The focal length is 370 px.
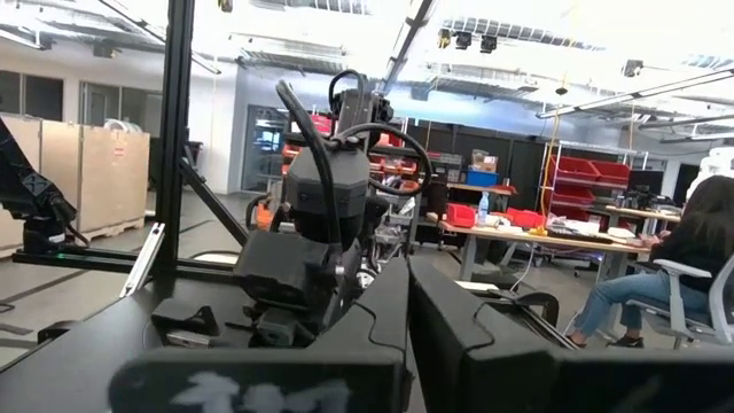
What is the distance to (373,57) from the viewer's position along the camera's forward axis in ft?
15.34

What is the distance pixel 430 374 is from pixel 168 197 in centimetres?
75.0

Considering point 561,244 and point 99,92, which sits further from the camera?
point 99,92

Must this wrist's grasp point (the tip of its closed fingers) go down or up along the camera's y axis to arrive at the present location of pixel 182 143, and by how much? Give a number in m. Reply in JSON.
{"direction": "up", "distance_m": 0.141}

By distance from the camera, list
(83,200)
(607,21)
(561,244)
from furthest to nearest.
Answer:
(607,21) → (83,200) → (561,244)

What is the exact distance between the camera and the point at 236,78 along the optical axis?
485.1 centimetres

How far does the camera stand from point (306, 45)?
15.401ft

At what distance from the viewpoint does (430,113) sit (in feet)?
15.95

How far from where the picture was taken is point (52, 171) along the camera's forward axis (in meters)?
2.75

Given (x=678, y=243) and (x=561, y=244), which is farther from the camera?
(x=561, y=244)

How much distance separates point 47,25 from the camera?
173.28 inches

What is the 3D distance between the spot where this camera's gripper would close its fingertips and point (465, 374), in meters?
0.05

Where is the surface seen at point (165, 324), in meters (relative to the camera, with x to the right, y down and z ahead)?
(-0.143, 0.083, 0.261)

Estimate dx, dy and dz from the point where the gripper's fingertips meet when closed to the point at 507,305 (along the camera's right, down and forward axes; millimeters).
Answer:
(275, 181, 644)

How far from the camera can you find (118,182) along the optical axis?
328.9cm

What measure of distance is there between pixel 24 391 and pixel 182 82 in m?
0.54

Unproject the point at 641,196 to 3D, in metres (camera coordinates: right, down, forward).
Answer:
(2.637, -0.104, 3.535)

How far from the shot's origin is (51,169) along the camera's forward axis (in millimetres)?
2747

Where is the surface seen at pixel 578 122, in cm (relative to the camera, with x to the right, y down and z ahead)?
(281.3, -113.8, 491.0)

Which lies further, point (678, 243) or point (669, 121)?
point (669, 121)

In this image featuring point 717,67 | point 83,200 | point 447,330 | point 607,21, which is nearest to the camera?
point 447,330

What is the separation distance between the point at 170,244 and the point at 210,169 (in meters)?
4.49

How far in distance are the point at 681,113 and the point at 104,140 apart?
6.45 meters

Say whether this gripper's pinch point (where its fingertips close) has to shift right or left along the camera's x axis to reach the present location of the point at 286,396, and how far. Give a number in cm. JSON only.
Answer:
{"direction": "left", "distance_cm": 1.8}

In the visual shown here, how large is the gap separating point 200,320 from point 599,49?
15.652 ft

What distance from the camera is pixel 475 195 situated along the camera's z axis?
10.706 feet

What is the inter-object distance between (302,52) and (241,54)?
80.0 cm
